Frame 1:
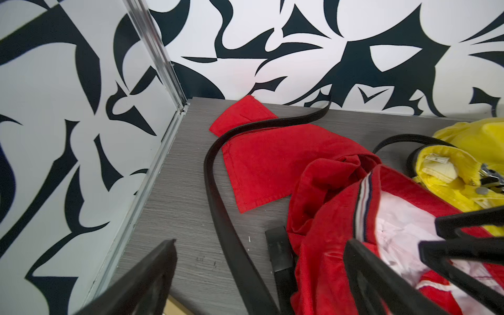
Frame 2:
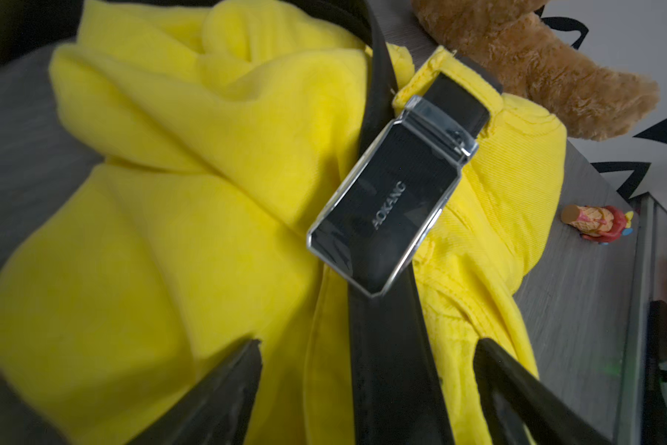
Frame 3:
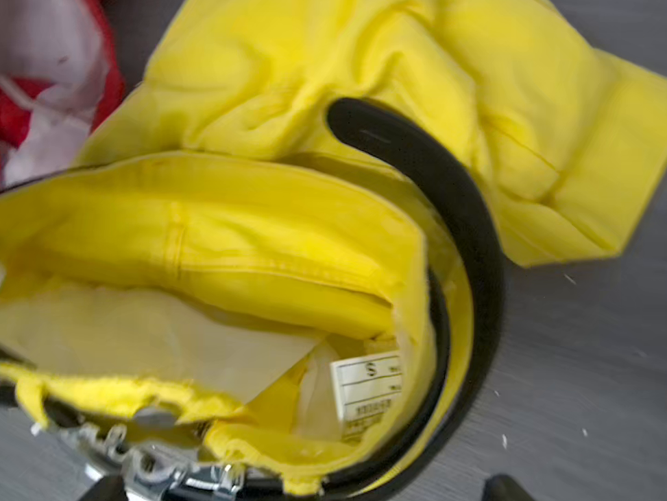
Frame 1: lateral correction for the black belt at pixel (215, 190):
0.085 m left.
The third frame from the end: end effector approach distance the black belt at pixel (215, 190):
0.230 m.
